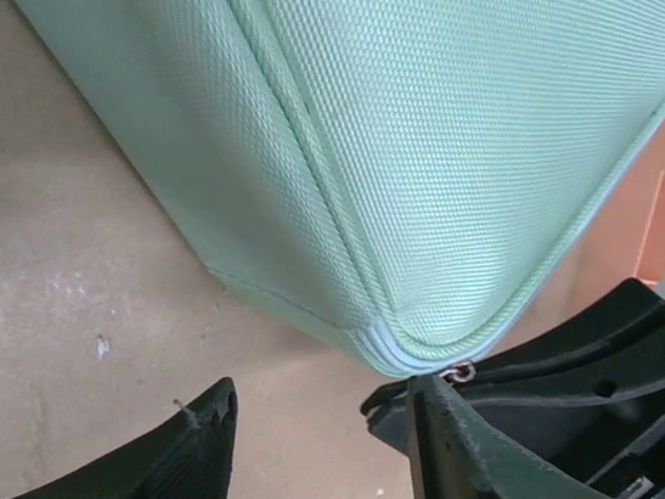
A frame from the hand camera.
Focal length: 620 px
| nearest pick (the spot at pixel (x=569, y=159), the spot at pixel (x=619, y=288)) | spot at pixel (x=569, y=159) |
| the spot at pixel (x=592, y=161) camera distance (cm) | 21.7 |
| depth reading for the spot at pixel (x=595, y=181) (cm) | 22.4 |
| the spot at pixel (x=595, y=181) to the spot at pixel (x=235, y=32) straight line (cm) | 15.2 |
| the spot at pixel (x=235, y=32) depth from viewpoint (cm) | 12.8 |
| the spot at pixel (x=347, y=3) camera distance (cm) | 13.1 |
| viewer distance to the spot at pixel (x=526, y=204) (cm) | 19.6 |
